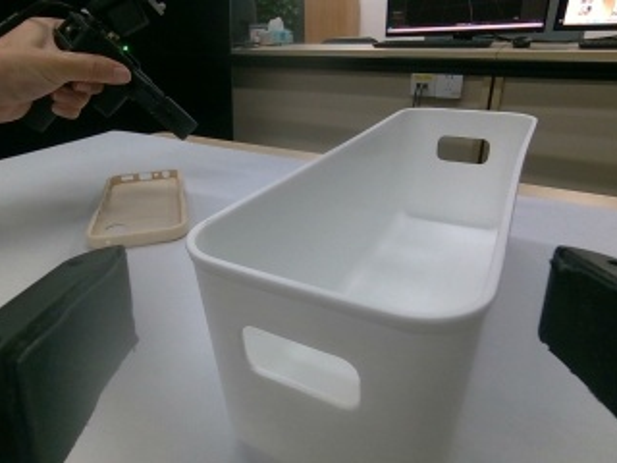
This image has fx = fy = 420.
1. Give the depth of the spot at pixel (x=137, y=83) relative to the camera. Measure in cm. Just the number.
37.6
2. From where this photo was taken, how far away is the spot at pixel (x=427, y=321) in cm? Just the number.
10.4
3. Work out how far the spot at pixel (x=232, y=245) is from the camera's viewpoint. Measure in cm. Just the number.
16.8
